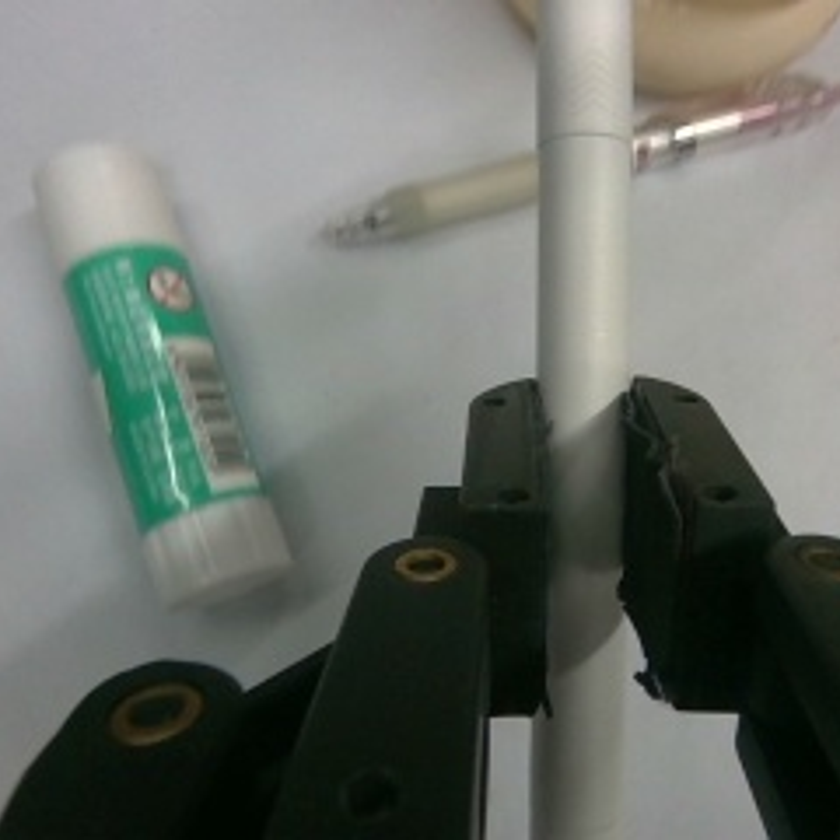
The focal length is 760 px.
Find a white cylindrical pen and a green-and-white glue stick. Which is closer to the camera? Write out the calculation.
White cylindrical pen: pixel (582, 211), depth ≈ 8.5 cm
Green-and-white glue stick: pixel (155, 376), depth ≈ 14.3 cm
Comparison: 8.5 < 14.3
Closer: white cylindrical pen
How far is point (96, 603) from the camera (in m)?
0.15
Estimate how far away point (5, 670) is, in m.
0.15
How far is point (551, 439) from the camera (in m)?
0.09
